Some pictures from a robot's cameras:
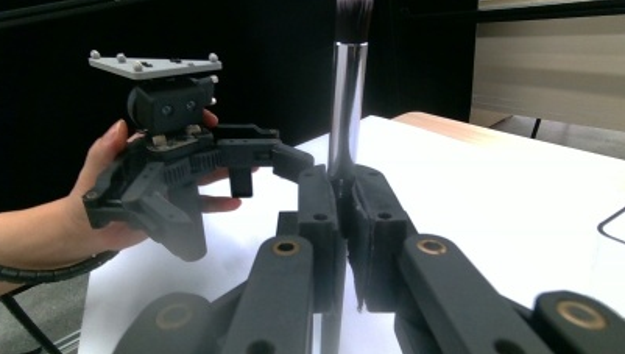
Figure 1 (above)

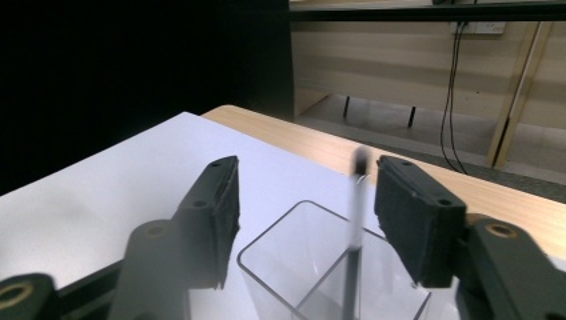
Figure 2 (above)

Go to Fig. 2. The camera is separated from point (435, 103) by 1329 millimeters.
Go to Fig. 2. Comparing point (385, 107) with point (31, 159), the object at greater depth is point (385, 107).
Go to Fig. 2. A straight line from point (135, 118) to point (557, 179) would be 1694 millimeters long.
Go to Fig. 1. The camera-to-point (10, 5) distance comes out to 781 millimeters.
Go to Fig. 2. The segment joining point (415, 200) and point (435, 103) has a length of 1450 millimeters.
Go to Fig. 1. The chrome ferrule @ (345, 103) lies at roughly 88 millimeters from the camera.
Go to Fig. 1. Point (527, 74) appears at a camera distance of 1432 millimeters.
